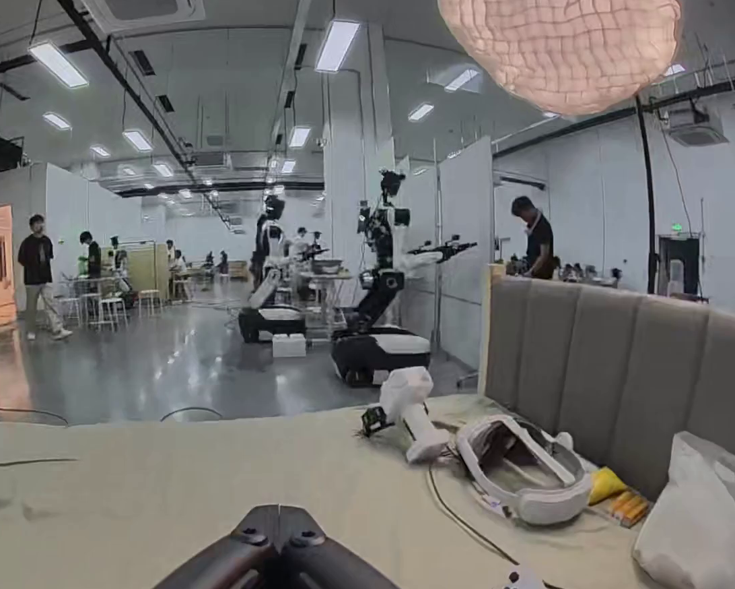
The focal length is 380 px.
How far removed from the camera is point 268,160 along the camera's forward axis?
7.132 meters

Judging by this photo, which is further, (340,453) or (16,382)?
(16,382)

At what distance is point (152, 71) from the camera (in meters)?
5.412

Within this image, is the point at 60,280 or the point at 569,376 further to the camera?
the point at 60,280

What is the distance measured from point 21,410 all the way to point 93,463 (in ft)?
6.650

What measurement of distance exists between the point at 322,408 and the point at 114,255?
546.6 centimetres

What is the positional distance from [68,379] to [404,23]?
6724mm

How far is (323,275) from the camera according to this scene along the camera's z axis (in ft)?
12.776

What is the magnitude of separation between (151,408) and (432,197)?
3.029 m

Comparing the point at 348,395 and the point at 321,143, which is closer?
the point at 348,395

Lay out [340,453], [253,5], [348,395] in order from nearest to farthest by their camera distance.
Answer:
1. [340,453]
2. [348,395]
3. [253,5]

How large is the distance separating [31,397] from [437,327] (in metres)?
3.551

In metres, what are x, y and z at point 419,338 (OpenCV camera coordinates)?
(0.388, 0.316, 2.802)

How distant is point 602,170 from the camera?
628.8 cm

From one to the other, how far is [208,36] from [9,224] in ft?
16.064

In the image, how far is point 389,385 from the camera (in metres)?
0.808

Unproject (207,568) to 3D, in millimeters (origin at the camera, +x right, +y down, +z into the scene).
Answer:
(-32, 59, 63)

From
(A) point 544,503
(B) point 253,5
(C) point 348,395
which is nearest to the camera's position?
(A) point 544,503

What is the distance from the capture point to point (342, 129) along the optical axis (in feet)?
19.475

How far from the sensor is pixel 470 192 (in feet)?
9.577

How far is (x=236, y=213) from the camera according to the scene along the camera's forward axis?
6.805 m

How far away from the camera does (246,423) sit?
87.5 cm

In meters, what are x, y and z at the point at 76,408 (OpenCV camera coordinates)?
(-1.819, 0.695, 1.842)
